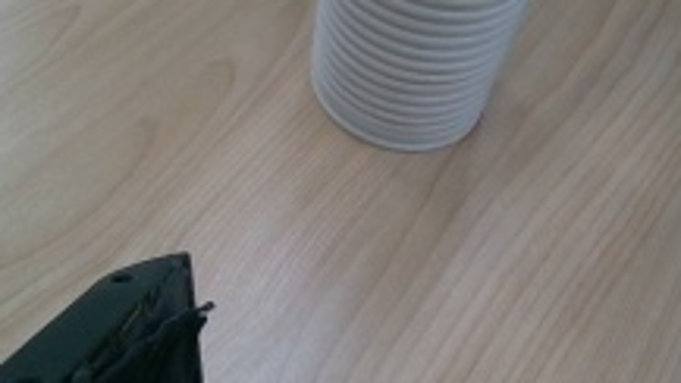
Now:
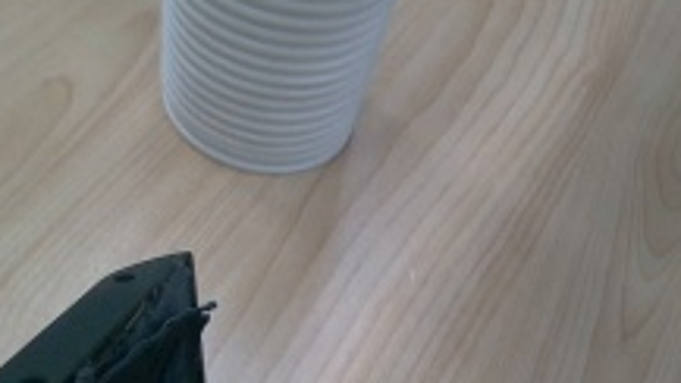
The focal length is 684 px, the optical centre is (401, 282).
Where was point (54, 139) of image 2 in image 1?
[219, 116]
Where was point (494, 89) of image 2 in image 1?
[620, 72]
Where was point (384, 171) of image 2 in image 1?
[510, 150]
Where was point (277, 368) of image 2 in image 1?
[409, 328]
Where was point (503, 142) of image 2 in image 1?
[627, 125]
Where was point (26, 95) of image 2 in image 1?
[196, 77]
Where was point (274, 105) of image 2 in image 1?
[415, 88]
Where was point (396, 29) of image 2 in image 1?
[526, 14]
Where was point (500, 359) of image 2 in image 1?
[615, 333]
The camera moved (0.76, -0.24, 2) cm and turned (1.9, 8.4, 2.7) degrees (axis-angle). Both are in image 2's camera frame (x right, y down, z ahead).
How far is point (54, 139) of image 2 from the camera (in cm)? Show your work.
In image 1: (219, 116)
Lens distortion: small
Without the rotation = (219, 116) rotated by (-1.9, -8.4, -2.7) degrees = (101, 143)
Shift in x = 101 - 54 = 47 px
Pixels from centre = 101 - 401 = -300 px
Depth = (focal length × move right - pixels from centre × move ahead) / shift = (684 × 0.76 - (-300) × 2) / 47 = (519.84 - (-600)) / 47 = 1119.84 / 47 = 23.8 cm
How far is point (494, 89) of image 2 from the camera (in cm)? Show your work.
In image 1: (620, 72)
Lens distortion: small
Without the rotation = (620, 72) rotated by (-1.9, -8.4, -2.7) degrees = (503, 96)
Shift in x = 503 - 494 = 9 px, too small to triangulate
Estimated depth ≈ 30.3 cm
